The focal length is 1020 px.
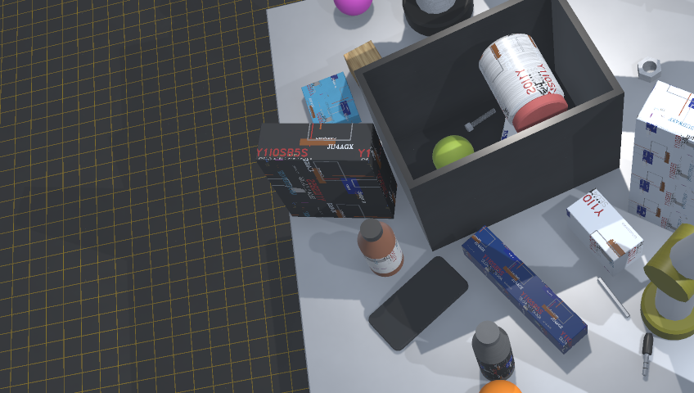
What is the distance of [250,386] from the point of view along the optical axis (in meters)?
2.172

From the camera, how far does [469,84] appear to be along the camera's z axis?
151.9 centimetres

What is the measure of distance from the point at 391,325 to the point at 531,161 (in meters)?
0.309

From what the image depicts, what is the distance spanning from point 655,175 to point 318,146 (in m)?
0.443

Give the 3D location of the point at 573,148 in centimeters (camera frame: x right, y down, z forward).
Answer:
(30.7, -6.5, 138.1)

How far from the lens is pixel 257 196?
2.360m

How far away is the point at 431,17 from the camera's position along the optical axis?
162.8cm

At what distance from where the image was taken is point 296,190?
1476 millimetres

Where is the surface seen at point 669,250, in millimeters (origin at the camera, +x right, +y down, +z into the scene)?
(381, 64, 1207)

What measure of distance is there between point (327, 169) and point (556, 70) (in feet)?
1.375

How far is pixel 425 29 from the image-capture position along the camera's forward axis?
5.367 feet

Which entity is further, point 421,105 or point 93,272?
point 93,272

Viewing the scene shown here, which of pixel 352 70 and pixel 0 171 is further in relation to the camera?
pixel 0 171

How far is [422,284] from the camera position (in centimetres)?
147.3

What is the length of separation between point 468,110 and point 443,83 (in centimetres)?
10.7

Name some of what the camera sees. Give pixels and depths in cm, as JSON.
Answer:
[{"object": "jar", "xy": [521, 81], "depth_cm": 133.2}, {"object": "bolt", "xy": [479, 119], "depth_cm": 156.0}]

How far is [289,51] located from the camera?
5.581 feet

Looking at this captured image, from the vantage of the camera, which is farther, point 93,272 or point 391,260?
point 93,272
